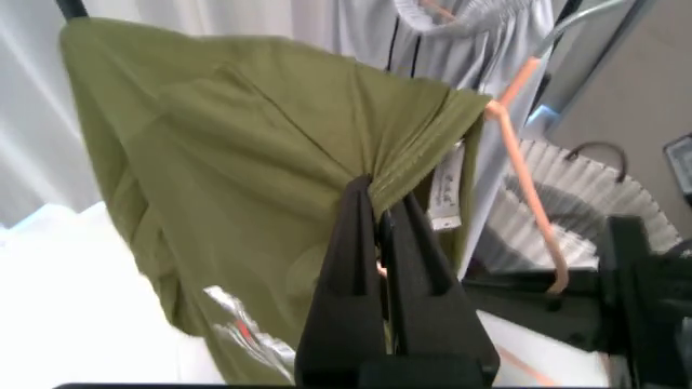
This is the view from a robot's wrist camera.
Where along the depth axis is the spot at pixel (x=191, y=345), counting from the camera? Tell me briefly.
I'd estimate 102.3 cm.

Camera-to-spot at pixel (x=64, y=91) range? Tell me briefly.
96.0 cm from the camera.

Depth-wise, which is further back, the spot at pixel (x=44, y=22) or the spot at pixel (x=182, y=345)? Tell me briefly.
My answer is the spot at pixel (x=182, y=345).

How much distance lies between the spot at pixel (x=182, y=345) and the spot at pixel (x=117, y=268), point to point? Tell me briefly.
That's roughly 36.6 cm.

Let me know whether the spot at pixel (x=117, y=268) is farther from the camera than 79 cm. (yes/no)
Yes

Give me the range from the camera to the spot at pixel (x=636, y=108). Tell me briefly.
136.3 cm, roughly.

